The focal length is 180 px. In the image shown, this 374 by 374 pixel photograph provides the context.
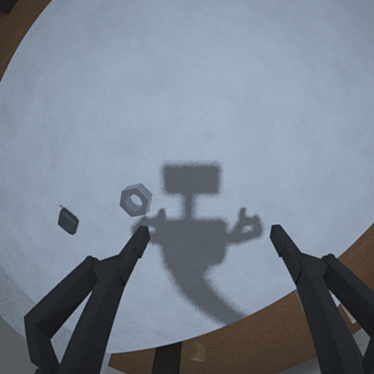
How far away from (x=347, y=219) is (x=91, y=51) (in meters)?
0.416

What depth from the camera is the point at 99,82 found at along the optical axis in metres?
0.171

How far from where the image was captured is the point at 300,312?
3.911ft

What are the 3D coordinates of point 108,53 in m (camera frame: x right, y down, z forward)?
(-0.097, -0.153, 0.159)

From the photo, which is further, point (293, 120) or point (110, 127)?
point (110, 127)

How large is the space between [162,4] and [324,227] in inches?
14.04

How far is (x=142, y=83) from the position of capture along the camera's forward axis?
169 mm

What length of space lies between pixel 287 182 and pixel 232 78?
0.130 metres

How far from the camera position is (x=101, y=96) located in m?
0.176

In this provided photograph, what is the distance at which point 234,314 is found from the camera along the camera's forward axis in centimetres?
26.9

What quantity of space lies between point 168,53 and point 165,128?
0.084m

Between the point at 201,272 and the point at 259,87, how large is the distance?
244mm

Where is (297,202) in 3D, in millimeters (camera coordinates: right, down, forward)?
(134, 19, 192)

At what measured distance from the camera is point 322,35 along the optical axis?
0.121 m

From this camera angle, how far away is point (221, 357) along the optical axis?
5.267 feet

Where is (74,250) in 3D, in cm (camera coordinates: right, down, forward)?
(-19.0, 10.4, 25.4)

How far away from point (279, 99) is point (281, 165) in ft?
0.240

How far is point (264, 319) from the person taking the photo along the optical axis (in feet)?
4.041

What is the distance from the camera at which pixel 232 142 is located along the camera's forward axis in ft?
0.589
